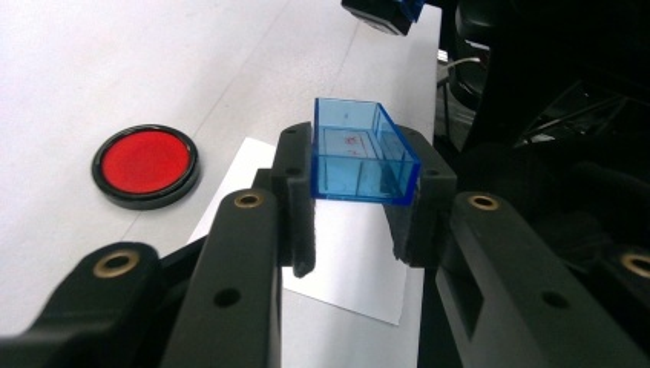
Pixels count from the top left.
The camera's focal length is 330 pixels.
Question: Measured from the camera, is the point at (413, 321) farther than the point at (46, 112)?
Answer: No.

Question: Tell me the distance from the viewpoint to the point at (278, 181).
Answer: 3.4 inches.

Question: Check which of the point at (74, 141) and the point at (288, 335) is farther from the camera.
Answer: The point at (74, 141).

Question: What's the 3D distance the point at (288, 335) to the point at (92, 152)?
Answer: 7.6 inches.

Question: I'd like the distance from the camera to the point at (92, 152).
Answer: 9.6 inches.

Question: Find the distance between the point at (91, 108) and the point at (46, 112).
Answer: 1.2 inches.

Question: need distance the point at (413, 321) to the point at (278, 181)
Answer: 6.8 inches.

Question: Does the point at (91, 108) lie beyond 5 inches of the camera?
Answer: Yes.

